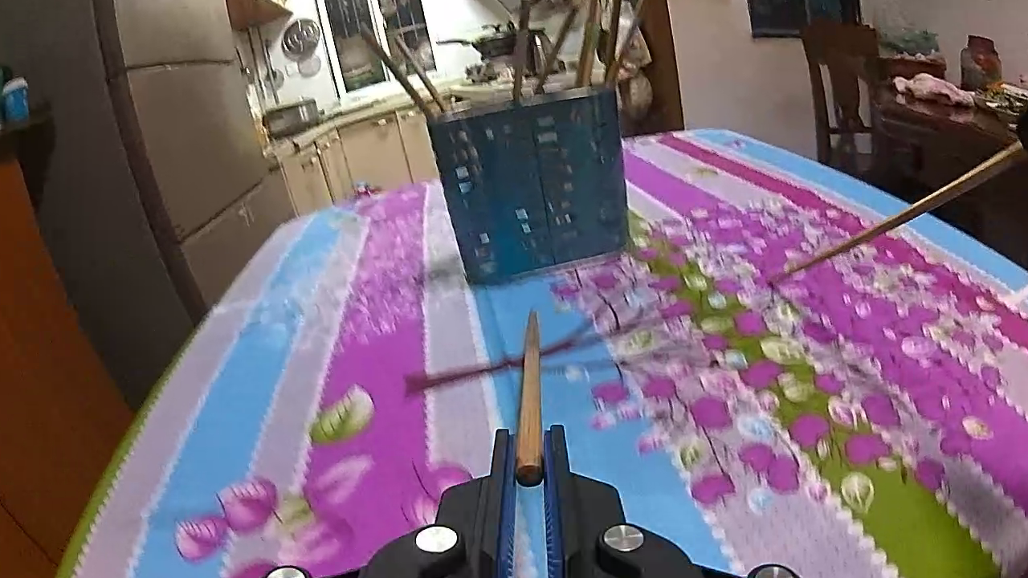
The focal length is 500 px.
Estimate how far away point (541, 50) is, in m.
1.96
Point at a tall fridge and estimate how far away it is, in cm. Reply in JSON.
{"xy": [159, 191], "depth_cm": 68.7}
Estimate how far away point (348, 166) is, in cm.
292.2
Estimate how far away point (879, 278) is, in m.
0.31
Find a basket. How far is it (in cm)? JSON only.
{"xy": [534, 177], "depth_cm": 36.6}
